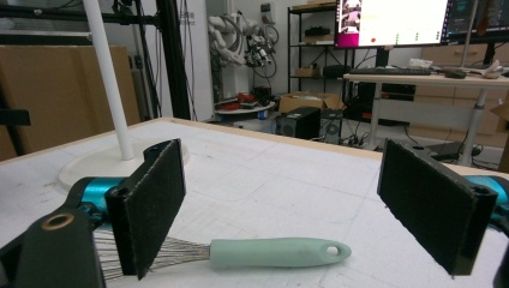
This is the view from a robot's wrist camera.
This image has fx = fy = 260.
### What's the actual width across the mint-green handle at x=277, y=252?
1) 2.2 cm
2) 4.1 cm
1

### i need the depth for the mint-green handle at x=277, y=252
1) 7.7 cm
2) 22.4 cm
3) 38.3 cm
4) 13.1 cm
2

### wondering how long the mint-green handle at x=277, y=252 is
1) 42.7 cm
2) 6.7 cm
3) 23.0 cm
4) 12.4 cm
4

